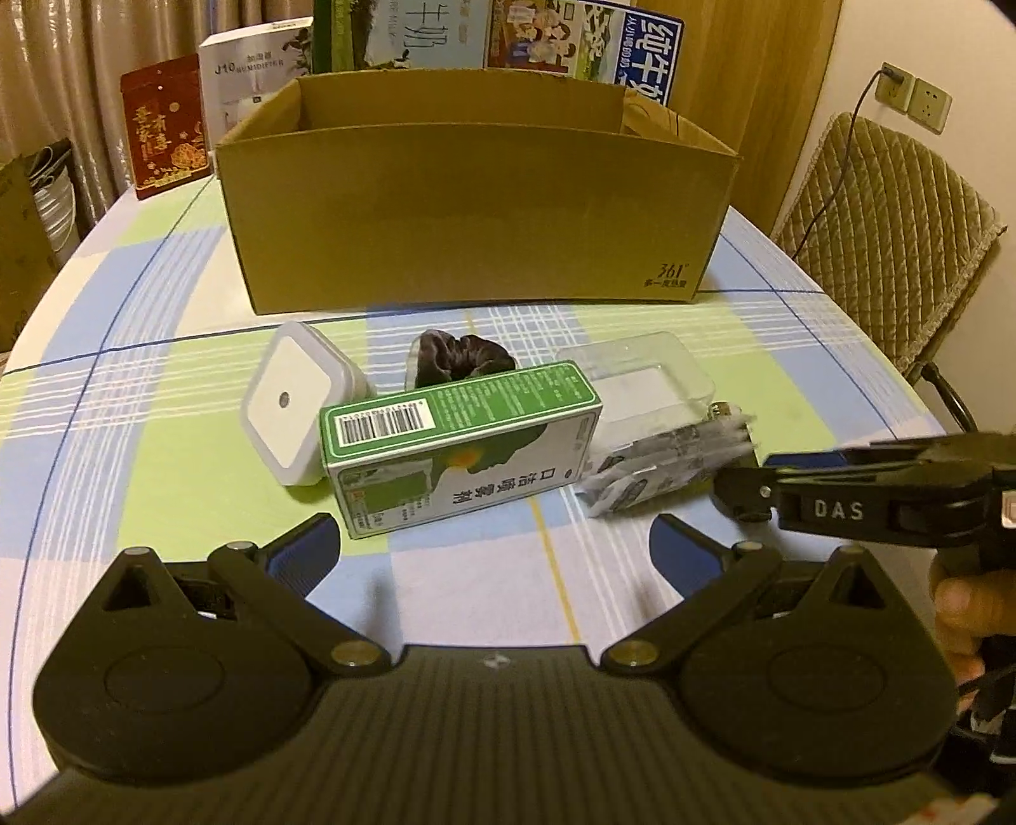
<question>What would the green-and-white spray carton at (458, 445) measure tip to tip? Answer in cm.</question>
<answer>11.3</answer>
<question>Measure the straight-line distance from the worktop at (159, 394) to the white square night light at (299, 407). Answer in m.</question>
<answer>0.134</answer>
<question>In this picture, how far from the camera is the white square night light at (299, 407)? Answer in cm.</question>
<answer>19.9</answer>
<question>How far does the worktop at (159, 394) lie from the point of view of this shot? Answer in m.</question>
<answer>0.246</answer>
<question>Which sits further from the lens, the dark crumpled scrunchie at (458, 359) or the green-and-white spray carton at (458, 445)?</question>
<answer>dark crumpled scrunchie</answer>
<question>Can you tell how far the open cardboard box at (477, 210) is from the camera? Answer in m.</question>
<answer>0.269</answer>
